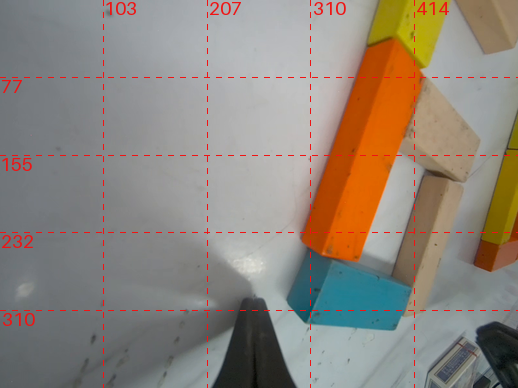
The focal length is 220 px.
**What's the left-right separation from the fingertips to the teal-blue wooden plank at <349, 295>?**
right 1.8 inches

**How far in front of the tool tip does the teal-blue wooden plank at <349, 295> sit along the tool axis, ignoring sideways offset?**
approx. 0.4 inches

